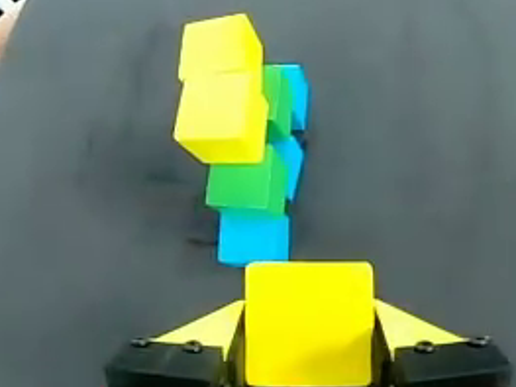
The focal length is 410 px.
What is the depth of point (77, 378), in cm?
21.7
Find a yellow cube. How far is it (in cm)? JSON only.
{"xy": [309, 309], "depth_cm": 9.4}
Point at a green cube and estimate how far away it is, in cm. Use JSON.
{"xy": [277, 91], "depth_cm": 19.8}
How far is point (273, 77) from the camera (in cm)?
20.0
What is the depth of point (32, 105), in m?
0.308
